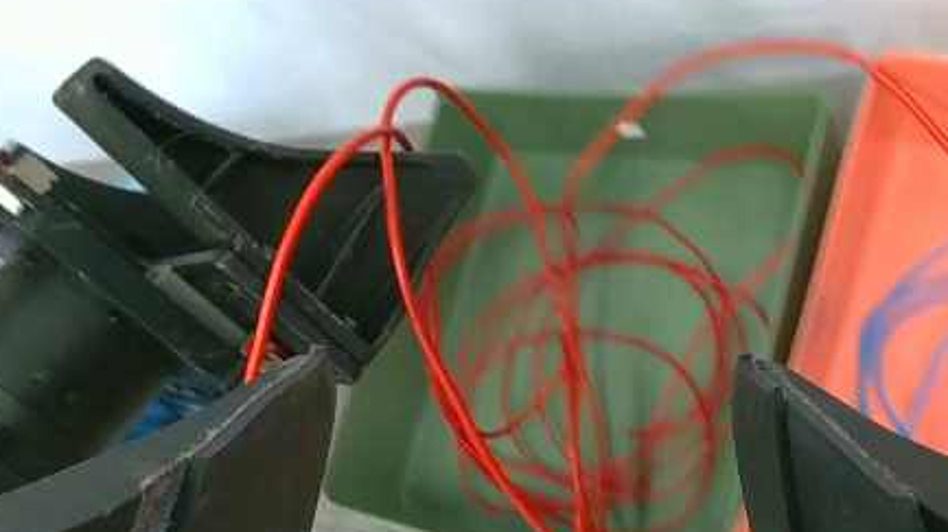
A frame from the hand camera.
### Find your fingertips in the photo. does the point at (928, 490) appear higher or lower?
Lower

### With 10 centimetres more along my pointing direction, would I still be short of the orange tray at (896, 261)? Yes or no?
Yes

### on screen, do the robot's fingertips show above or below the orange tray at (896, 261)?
Below

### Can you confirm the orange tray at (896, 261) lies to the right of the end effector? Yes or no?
Yes

